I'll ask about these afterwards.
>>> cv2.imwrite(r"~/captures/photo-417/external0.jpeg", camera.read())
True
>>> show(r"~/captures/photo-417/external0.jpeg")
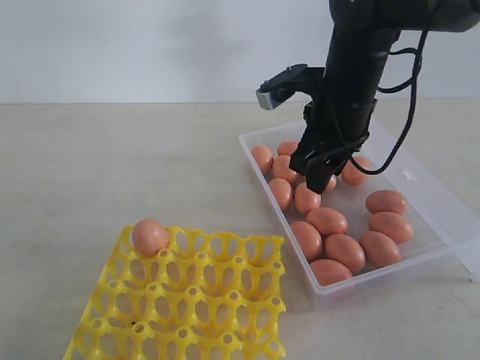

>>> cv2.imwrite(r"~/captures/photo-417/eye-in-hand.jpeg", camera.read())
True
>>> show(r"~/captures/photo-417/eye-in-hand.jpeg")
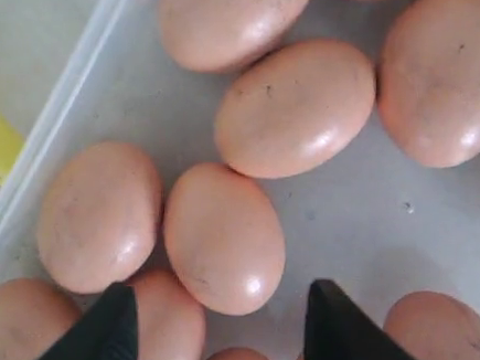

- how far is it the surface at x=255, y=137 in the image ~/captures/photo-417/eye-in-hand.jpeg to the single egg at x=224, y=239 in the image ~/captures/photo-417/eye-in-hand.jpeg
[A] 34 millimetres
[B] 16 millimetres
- A
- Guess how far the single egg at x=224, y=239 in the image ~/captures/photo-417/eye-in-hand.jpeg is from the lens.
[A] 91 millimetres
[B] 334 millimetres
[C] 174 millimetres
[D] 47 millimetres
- C
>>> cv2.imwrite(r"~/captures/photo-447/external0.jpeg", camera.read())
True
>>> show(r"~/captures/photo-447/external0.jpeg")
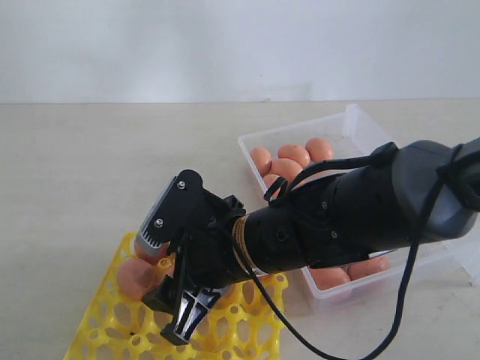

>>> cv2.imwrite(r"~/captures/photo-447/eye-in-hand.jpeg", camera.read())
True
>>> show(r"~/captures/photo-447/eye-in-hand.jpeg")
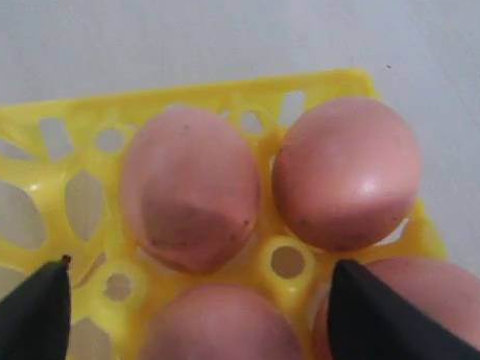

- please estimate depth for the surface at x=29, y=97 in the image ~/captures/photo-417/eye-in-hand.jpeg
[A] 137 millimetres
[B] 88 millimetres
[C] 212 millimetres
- C
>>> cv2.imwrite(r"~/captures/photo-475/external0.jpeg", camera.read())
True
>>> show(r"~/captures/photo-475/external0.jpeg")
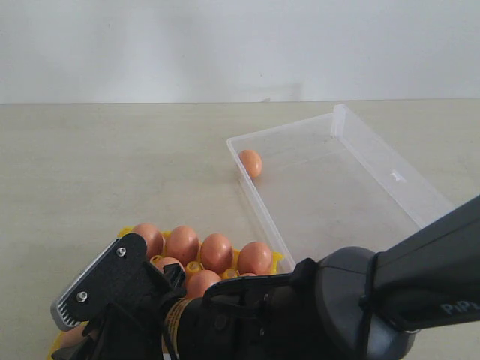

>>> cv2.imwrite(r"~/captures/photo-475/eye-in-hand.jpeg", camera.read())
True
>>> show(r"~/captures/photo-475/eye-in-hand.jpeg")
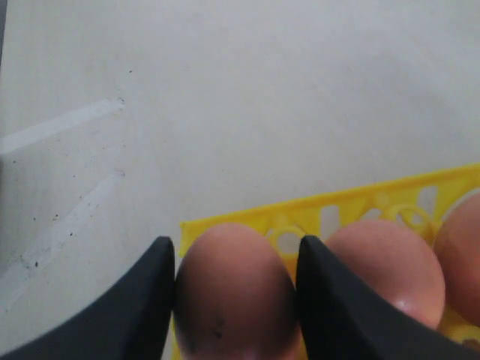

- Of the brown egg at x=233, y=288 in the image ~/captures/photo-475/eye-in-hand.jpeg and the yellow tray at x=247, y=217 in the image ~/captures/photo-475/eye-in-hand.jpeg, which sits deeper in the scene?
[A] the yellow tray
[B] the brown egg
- A
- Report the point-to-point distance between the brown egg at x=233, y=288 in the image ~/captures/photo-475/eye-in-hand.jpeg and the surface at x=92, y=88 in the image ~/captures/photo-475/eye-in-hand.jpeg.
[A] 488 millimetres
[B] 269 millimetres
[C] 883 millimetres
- B
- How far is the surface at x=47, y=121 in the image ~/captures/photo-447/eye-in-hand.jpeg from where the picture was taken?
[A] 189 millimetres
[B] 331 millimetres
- A
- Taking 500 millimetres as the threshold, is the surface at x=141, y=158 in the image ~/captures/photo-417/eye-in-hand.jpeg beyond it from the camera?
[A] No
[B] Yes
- A
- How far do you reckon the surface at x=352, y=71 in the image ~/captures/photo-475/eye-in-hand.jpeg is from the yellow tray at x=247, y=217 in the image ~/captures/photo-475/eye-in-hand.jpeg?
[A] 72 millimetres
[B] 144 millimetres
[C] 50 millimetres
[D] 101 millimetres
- B
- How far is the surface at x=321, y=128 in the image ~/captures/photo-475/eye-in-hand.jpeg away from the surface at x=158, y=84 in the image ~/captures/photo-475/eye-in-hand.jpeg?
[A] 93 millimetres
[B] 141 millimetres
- B
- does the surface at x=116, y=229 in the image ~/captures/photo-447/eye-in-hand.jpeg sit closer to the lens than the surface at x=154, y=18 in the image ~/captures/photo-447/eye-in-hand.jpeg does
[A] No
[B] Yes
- B
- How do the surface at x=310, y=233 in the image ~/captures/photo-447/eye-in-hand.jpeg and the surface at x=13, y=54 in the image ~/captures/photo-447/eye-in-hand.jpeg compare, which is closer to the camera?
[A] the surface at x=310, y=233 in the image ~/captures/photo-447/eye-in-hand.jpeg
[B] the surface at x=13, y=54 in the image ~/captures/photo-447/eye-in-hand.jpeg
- A
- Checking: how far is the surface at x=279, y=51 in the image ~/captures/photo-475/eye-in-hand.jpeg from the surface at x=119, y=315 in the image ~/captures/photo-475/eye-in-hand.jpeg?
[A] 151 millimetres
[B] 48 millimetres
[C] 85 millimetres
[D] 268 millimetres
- D
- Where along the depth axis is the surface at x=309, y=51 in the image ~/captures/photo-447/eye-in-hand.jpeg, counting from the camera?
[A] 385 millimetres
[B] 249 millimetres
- B
